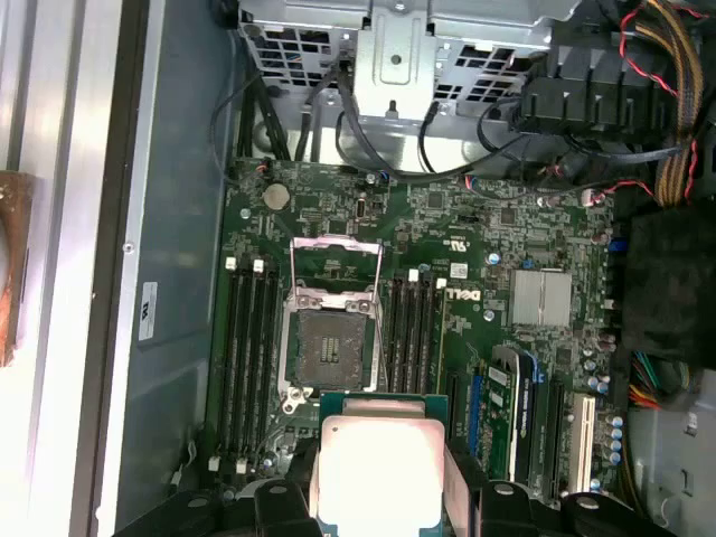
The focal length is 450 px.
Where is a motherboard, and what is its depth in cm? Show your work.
Position in the image: (364, 282)
Edges: (215, 319), (615, 348)
Size in pixels = √((615 - 215)² + (348 - 319)²) = 401 px
Physical size ≈ 30.6 cm
Distance = focal length · physical size / size in pixels = 450 · 30.6 / 401 = 34.3 cm
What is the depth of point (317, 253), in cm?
34.4
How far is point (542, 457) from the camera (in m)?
0.34
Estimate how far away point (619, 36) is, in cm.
26.8
